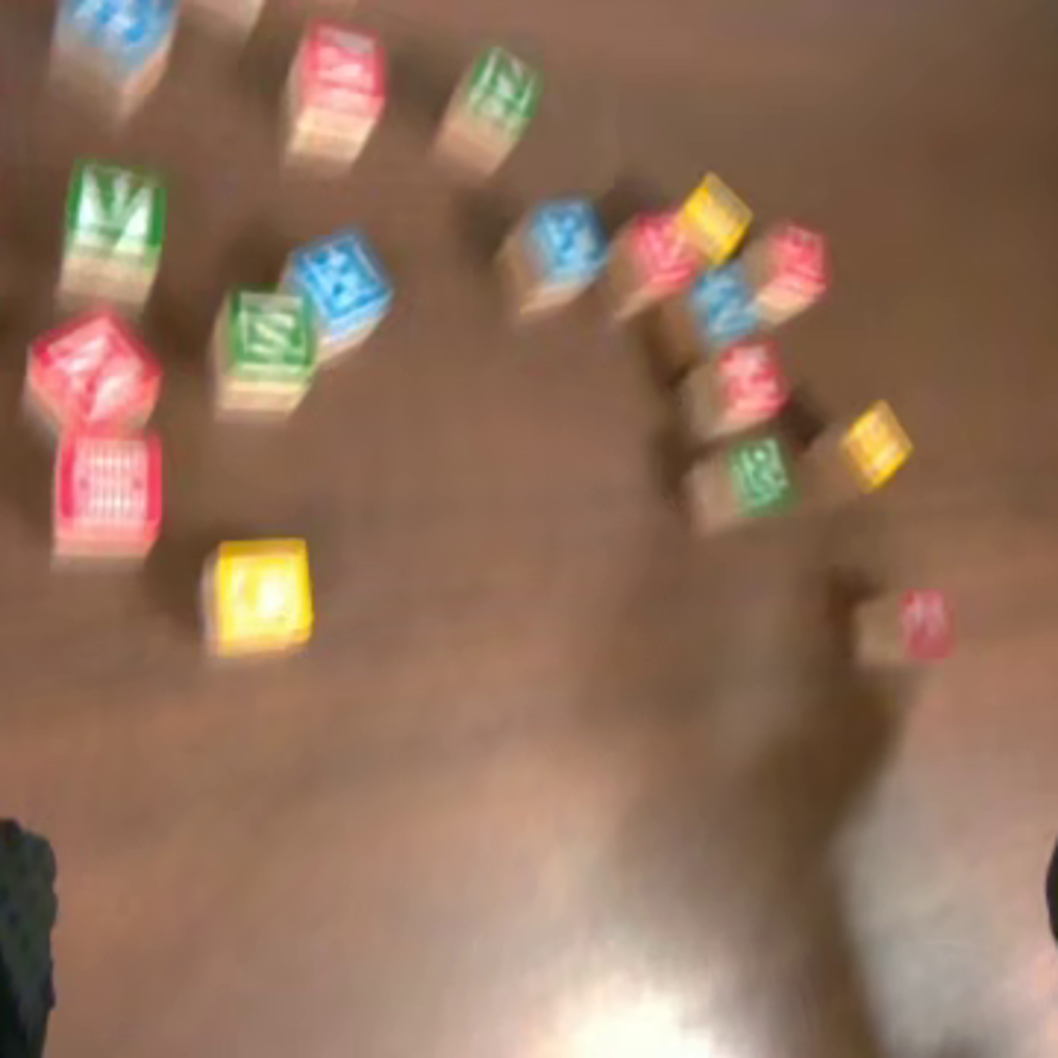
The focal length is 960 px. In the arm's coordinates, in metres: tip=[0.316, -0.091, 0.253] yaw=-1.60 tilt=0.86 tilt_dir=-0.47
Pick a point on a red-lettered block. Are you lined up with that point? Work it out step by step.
Red-lettered block: pixel (92, 383)
Going straight down, the gripper lands at: (163, 836)
Error right in the picture ~ -0.044 m
Error up in the picture ~ 0.146 m
Picture right, in the arm's axes = (cos(yaw), sin(yaw)) = (cos(-1.60), sin(-1.60)) = (-0.029, -1.000)
Picture up, in the arm's axes = (-sin(yaw), cos(yaw)) = (1.000, -0.029)
Move = error right * picture right + error up * picture up = -0.044 * (-0.029, -1.000) + 0.146 * (1.000, -0.029) = (0.147, 0.040) m
Target = tip + move = (0.316, -0.091) + (0.147, 0.040) = (0.463, -0.051) m
Length of the move = sqrt(0.147**2 + 0.040**2) = 0.152 m
Lined up (within 0.02 m)? 0.152 >= 0.02, so no
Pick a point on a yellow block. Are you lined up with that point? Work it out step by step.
Yellow block: pixel (263, 568)
Going straight down, the gripper lands at: (163, 836)
Error right in the picture ~ 0.019 m
Error up in the picture ~ 0.090 m
Picture right, in the arm's axes = (cos(yaw), sin(yaw)) = (cos(-1.60), sin(-1.60)) = (-0.029, -1.000)
Picture up, in the arm's axes = (-sin(yaw), cos(yaw)) = (1.000, -0.029)
Move = error right * picture right + error up * picture up = 0.019 * (-0.029, -1.000) + 0.090 * (1.000, -0.029) = (0.089, -0.022) m
Target = tip + move = (0.316, -0.091) + (0.089, -0.022) = (0.405, -0.113) m
Length of the move = sqrt(0.089**2 + (-0.022)**2) = 0.092 m
Lined up (within 0.02 m)? 0.092 >= 0.02, so no
